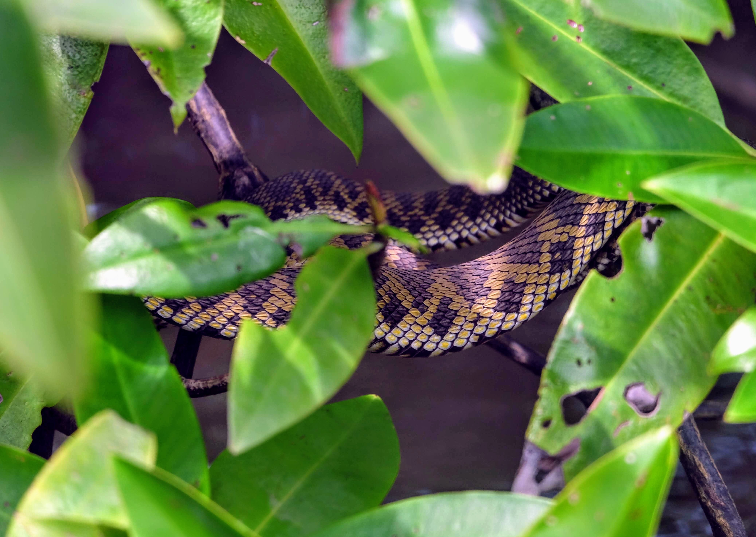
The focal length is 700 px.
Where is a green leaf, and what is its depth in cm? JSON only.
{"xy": [195, 248], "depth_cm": 26.2}
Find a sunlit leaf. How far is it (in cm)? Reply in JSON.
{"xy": [619, 143], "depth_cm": 29.0}
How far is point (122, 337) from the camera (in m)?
0.284
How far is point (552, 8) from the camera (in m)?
0.310
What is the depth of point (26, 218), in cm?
16.7
